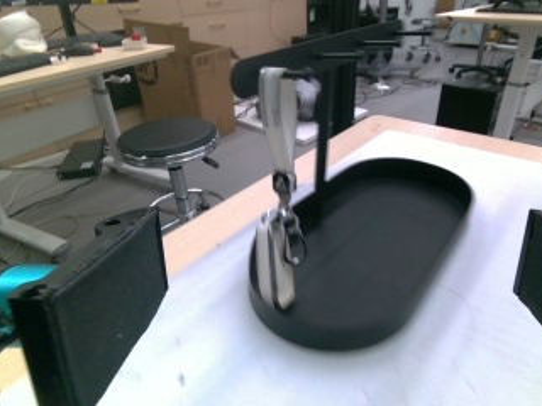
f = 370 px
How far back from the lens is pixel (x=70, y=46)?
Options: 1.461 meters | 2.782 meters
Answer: 1.461 meters
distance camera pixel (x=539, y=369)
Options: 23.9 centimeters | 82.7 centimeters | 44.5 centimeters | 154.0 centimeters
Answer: 23.9 centimeters
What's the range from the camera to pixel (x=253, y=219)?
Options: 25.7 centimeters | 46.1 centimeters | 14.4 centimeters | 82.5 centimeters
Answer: 46.1 centimeters
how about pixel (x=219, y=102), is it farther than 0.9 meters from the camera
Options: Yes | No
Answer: Yes
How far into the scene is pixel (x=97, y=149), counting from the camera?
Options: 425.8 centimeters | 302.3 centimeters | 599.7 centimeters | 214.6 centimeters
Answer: 214.6 centimeters
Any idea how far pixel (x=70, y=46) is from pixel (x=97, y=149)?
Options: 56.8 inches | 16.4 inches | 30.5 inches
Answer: 30.5 inches
